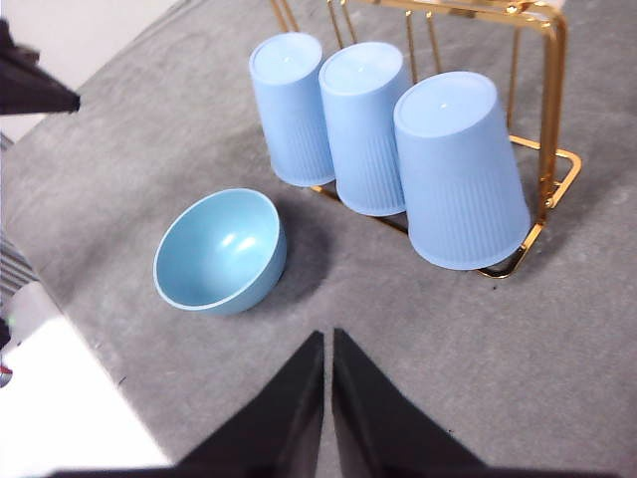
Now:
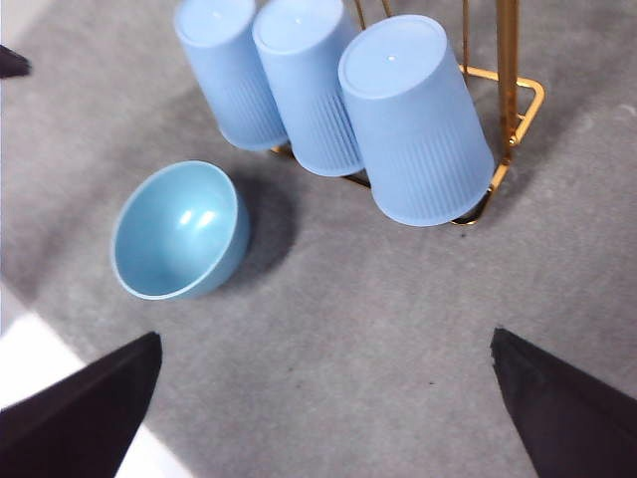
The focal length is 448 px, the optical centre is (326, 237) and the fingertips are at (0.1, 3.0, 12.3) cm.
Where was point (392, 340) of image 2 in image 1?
[414, 382]
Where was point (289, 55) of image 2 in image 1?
[350, 96]
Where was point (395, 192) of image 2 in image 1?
[433, 230]
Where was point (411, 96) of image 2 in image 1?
[459, 138]
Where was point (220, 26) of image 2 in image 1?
[290, 68]
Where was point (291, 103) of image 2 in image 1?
[343, 141]
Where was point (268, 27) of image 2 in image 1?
[333, 71]
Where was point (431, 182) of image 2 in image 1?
[469, 225]
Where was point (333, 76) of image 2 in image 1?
[387, 120]
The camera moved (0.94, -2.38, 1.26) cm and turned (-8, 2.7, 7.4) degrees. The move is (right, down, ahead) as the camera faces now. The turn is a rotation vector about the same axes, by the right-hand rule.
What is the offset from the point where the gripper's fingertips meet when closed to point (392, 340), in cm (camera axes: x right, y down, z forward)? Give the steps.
Match in image 1: (414, 382)
Lens distortion: small
Without the rotation = (414, 382) rotated by (8, -2.7, -7.4) degrees = (403, 304)
Shift in y = 304 - 340 = -36 px
Pixels from centre = 304 - 237 = 67 px
Depth = (focal length * move down - pixels from centre * move ahead) / shift = (448 * (-2.38) - 67 * 1.26) / (-36) = (-1066.24 - 84.42) / (-36) = -1150.66 / (-36) = 32.0 cm
Right of the camera = (x - centre x) * depth / focal length = (392 - 326) * 32.0 / 448 = 4.7 cm
Down from the camera = (y - centre y) * depth / focal length = (340 - 237) * 32.0 / 448 = 7.4 cm
From the fingertips = (right, down, depth) - fingertips = (4.7, 7.4, 32.0) - (0.1, 3.0, 12.3) = (4.6, 4.4, 19.7) cm
Would the fingertips close on that exact spot? no
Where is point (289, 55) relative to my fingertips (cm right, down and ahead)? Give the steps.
Match in image 1: (350, 96)
Lens distortion: small
Without the rotation = (350, 96) rotated by (8, -2.7, -7.4) degrees = (306, 23)
Shift in y = 23 - 55 = -32 px
Pixels from centre = 23 - 237 = -214 px
Depth = (focal length * move down - pixels from centre * move ahead) / shift = (448 * (-2.38) - (-214) * 1.26) / (-32) = (-1066.24 - (-269.64)) / (-32) = -796.6 / (-32) = 24.9 cm
Right of the camera = (x - centre x) * depth / focal length = (289 - 326) * 24.9 / 448 = -2.1 cm
Down from the camera = (y - centre y) * depth / focal length = (55 - 237) * 24.9 / 448 = -10.1 cm
From the fingertips = (right, down, depth) - fingertips = (-2.1, -10.1, 24.9) - (0.1, 3.0, 12.3) = (-2.2, -13.1, 12.6) cm
Would the fingertips close on that exact spot? no
